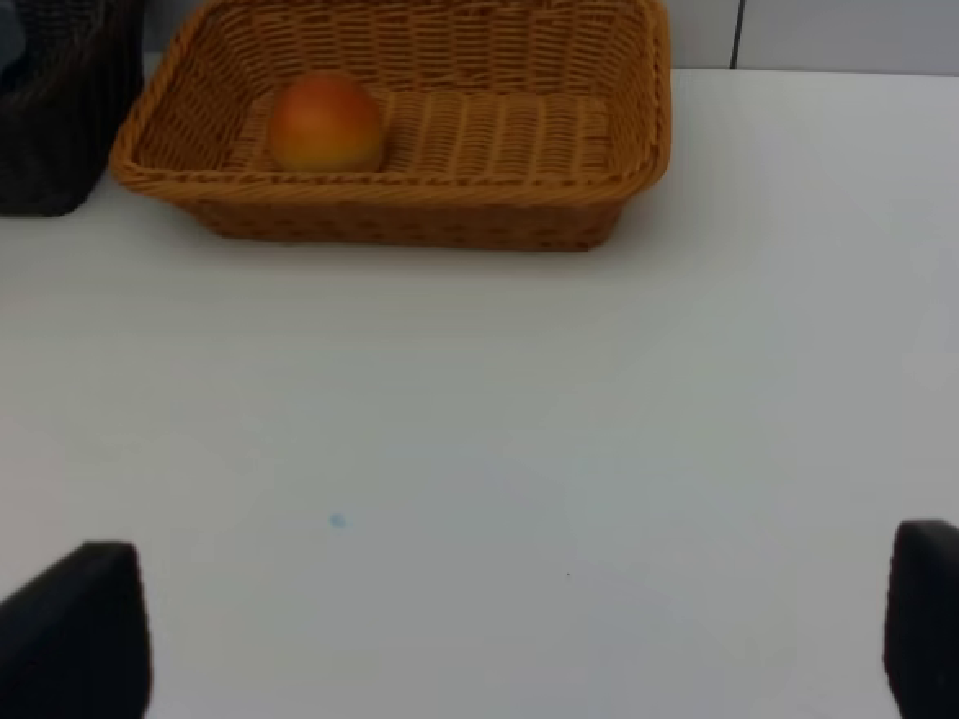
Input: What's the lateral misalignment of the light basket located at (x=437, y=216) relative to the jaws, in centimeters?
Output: left: 1.7
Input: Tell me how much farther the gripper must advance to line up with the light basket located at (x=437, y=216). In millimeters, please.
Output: 421
